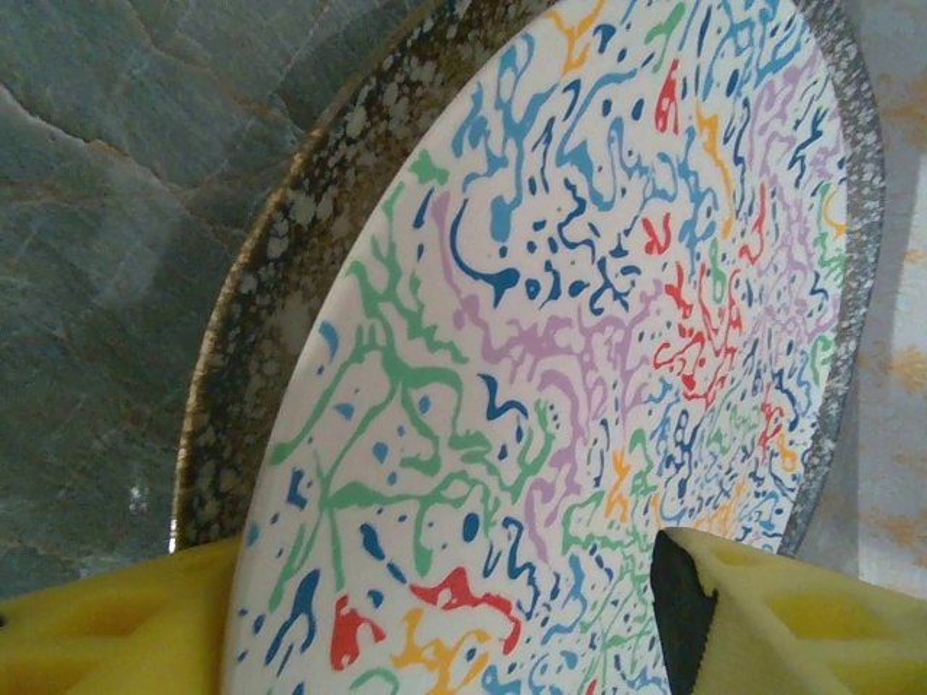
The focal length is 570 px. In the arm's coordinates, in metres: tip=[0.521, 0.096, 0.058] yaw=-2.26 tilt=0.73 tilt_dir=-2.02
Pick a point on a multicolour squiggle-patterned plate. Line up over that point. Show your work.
Multicolour squiggle-patterned plate: at (578, 332)
Spot straight below the gripper: (433, 537)
Gap right in the picture ~ 0.043 m
Gap up in the picture ~ 0.028 m
Picture right, in the arm's axes = (cos(yaw), sin(yaw)) = (cos(-2.26), sin(-2.26)) = (-0.636, -0.772)
Picture up, in the arm's axes = (-sin(yaw), cos(yaw)) = (0.772, -0.636)
Move = gap right * picture right + gap up * picture up = 0.043 * (-0.636, -0.772) + 0.028 * (0.772, -0.636) = (-0.006, -0.051) m
Goal = tip + move = (0.521, 0.096) + (-0.006, -0.051) = (0.515, 0.045) m
Distance to move = sqrt((-0.006)**2 + (-0.051)**2) = 0.051 m
Lined up already (within 0.02 m)? 0.051 >= 0.02, so no
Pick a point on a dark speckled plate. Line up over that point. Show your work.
Dark speckled plate: at (274, 319)
Spot straight below the gripper: (433, 537)
Gap right in the picture ~ -0.017 m
Gap up in the picture ~ 0.039 m
Picture right, in the arm's axes = (cos(yaw), sin(yaw)) = (cos(-2.26), sin(-2.26)) = (-0.636, -0.772)
Picture up, in the arm's axes = (-sin(yaw), cos(yaw)) = (0.772, -0.636)
Move = gap right * picture right + gap up * picture up = -0.017 * (-0.636, -0.772) + 0.039 * (0.772, -0.636) = (0.041, -0.012) m
Goal = tip + move = (0.521, 0.096) + (0.041, -0.012) = (0.562, 0.084) m
Distance to move = sqrt(0.041**2 + (-0.012)**2) = 0.043 m
Lined up already (within 0.02 m)? 0.043 >= 0.02, so no
